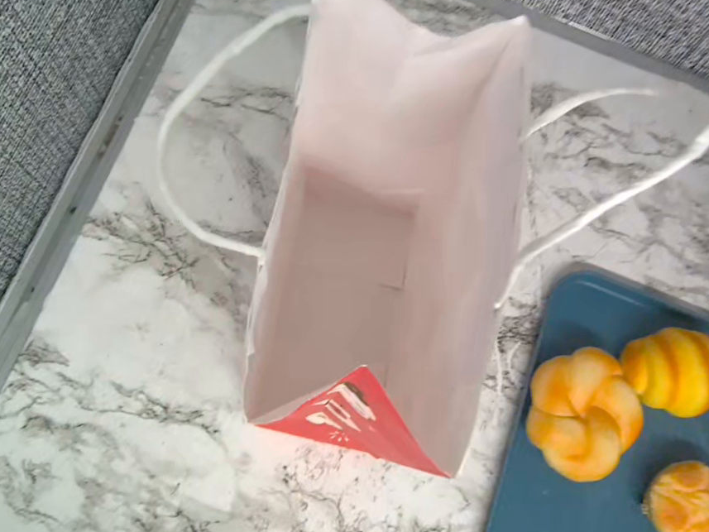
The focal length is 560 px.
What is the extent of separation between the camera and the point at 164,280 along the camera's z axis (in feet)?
1.547

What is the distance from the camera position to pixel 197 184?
0.497 m

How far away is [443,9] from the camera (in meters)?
0.592

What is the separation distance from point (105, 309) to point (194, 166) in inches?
5.68

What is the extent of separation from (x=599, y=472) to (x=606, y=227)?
214 millimetres

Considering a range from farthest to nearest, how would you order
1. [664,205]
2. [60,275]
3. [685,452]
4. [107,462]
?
1. [664,205]
2. [685,452]
3. [60,275]
4. [107,462]

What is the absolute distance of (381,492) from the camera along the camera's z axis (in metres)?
0.457

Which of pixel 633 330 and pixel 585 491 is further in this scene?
pixel 633 330

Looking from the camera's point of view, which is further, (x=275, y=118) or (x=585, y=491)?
(x=275, y=118)

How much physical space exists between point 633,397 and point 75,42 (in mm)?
552

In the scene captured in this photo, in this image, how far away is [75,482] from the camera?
0.421m

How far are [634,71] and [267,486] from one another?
531 mm

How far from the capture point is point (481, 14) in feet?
1.963

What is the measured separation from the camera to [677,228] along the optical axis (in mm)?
562

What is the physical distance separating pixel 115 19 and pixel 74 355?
0.305 meters

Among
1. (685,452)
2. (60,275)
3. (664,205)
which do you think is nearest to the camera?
(60,275)

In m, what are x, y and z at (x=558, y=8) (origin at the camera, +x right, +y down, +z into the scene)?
(0.211, -0.252, 0.608)

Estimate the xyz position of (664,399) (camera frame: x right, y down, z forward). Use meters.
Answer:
(0.249, 0.102, 0.473)

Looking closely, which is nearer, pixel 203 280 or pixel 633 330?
pixel 203 280

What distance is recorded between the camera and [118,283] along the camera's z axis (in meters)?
0.465

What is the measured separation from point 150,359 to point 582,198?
42.3 centimetres

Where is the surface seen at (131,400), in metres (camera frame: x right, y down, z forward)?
(-0.185, 0.105, 0.443)

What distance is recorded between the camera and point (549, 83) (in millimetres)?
588
